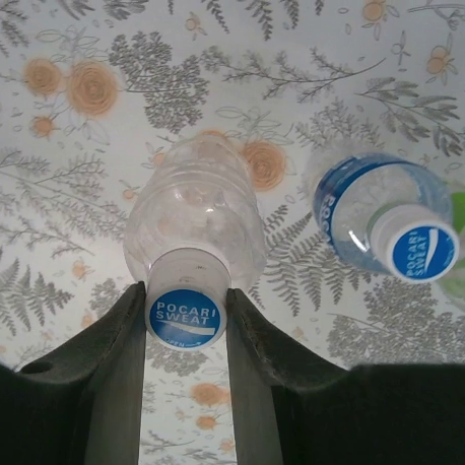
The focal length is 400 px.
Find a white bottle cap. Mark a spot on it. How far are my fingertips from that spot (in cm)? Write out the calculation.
Where the fingertips would meet: pixel (188, 293), depth ≈ 14.9 cm
White bottle cap: pixel (415, 244), depth ≈ 16.6 cm
Ahead = object depth − fingertip depth = 16.6 − 14.9 = 1.7 cm
Right of the fingertips ≈ 9.5 cm
Down from the fingertips ≈ -1.8 cm
Distance = √(ahead² + right² + down²) = √(1.7² + 9.5² + (-1.8)²) = 9.8 cm
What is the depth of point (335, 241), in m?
0.21
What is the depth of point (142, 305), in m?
0.13
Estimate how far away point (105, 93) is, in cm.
31.5
